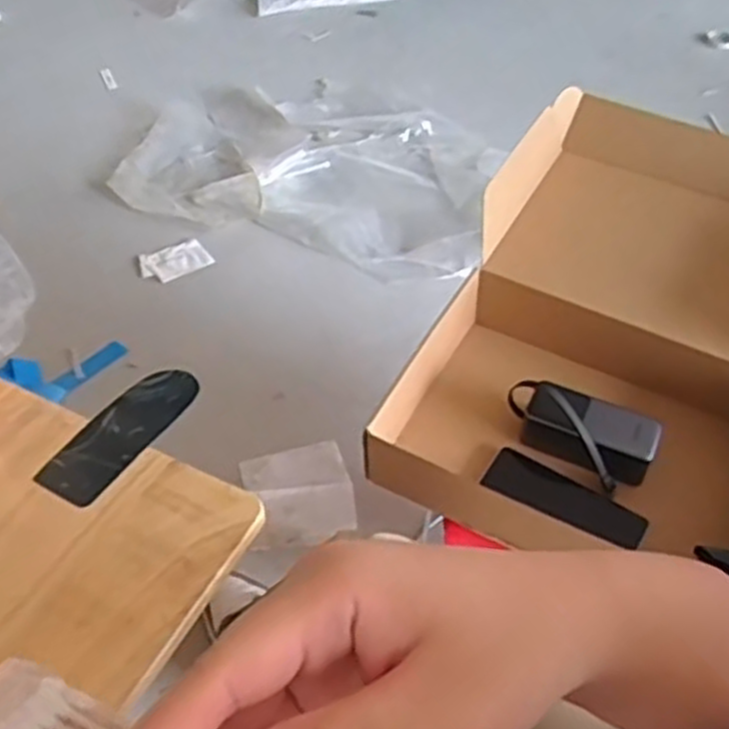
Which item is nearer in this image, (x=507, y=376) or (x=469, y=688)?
(x=469, y=688)

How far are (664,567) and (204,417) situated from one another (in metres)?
1.209

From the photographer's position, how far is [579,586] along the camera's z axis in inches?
10.41

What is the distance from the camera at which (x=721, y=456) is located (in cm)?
85.2

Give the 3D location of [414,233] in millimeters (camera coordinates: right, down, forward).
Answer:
(110, -284, 1746)

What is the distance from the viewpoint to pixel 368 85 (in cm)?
229.4

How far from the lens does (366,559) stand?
9.36 inches

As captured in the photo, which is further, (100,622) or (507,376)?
(507,376)

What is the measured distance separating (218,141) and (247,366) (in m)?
0.765

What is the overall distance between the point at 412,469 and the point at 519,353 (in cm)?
25.5

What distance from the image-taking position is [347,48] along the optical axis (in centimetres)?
233.5

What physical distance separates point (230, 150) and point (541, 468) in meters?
1.389

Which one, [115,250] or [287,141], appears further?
[287,141]

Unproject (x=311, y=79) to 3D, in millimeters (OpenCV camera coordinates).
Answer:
(-139, -772, 2200)

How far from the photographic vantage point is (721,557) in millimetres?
325

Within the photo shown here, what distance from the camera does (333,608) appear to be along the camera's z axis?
229 mm

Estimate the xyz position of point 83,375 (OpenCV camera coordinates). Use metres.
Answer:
(-0.507, 0.019, 1.503)

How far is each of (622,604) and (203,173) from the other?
1801mm

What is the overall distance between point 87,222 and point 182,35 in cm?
89.4

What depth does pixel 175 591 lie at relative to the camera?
64.4 centimetres

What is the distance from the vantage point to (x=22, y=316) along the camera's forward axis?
62.88 inches

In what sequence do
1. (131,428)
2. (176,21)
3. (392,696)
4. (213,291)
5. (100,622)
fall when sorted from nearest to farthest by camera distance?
(392,696), (100,622), (131,428), (213,291), (176,21)

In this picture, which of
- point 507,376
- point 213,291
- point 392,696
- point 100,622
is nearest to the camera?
point 392,696
